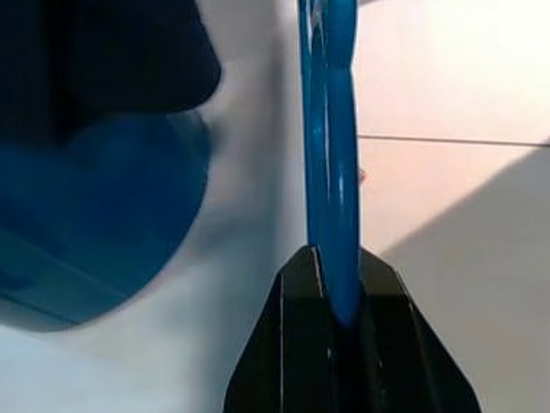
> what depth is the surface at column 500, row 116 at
Depth: 86.4 cm.
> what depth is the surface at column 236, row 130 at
Depth: 45.4 cm.
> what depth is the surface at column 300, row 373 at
Depth: 7.3 cm.
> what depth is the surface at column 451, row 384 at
Depth: 7.4 cm.
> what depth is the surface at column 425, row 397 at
Depth: 7.1 cm.
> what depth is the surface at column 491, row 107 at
Depth: 87.4 cm.
